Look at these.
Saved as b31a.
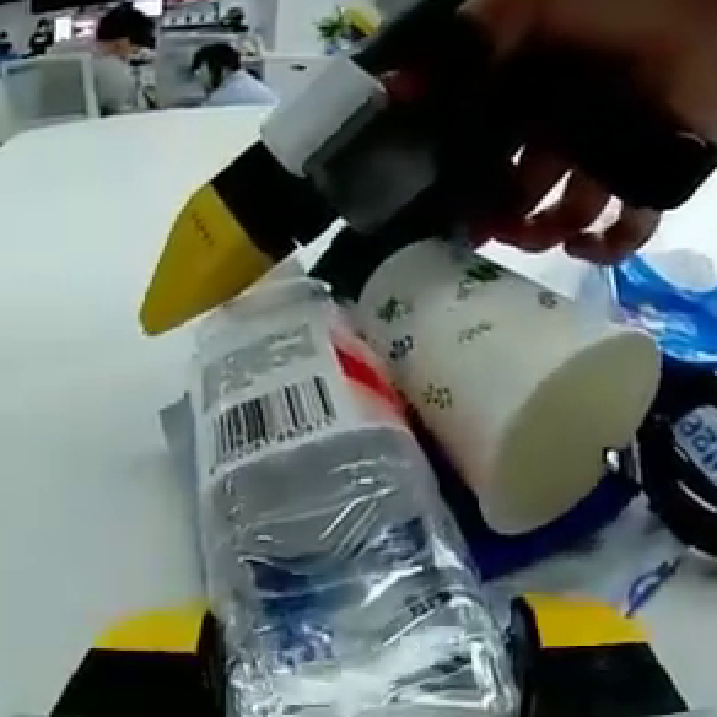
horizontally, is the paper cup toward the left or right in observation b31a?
right
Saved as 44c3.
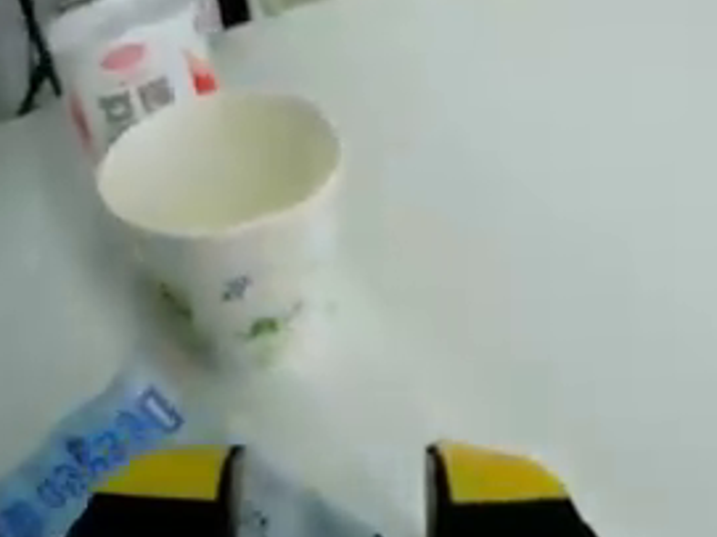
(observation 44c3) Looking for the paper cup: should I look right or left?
left
